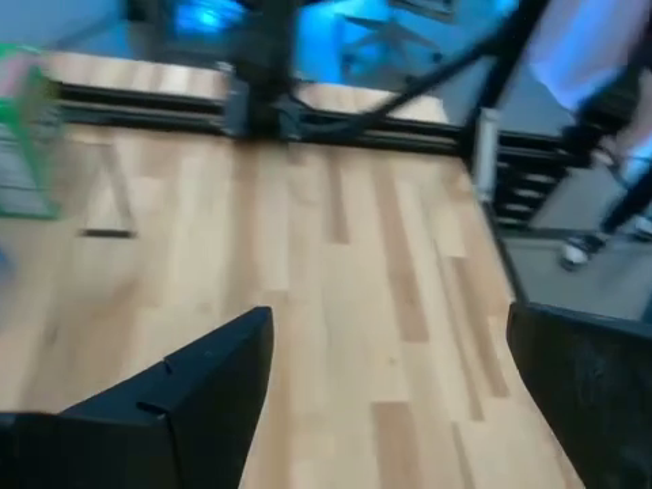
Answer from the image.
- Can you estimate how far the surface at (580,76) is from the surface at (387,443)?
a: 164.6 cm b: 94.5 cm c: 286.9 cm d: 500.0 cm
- c
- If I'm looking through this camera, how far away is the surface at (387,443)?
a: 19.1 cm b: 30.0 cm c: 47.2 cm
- c
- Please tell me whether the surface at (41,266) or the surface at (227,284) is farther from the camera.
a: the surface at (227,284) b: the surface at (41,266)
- a
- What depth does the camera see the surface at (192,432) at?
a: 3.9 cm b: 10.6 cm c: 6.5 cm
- c
